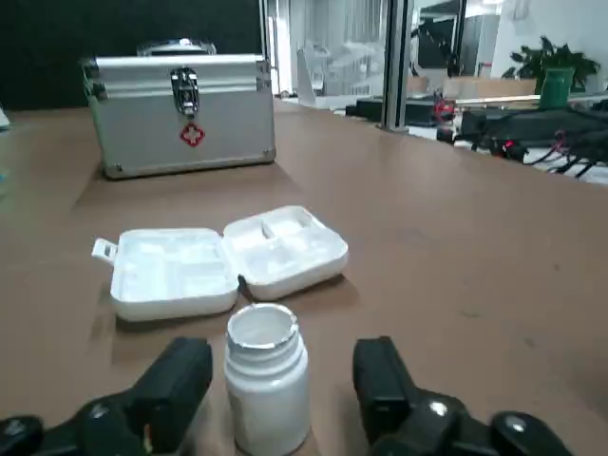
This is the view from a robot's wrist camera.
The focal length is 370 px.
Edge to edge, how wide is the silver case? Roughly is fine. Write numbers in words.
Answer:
Fifteen centimetres.
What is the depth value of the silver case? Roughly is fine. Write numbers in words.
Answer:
Fifty centimetres.
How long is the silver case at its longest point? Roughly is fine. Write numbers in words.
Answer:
Twenty-four centimetres.
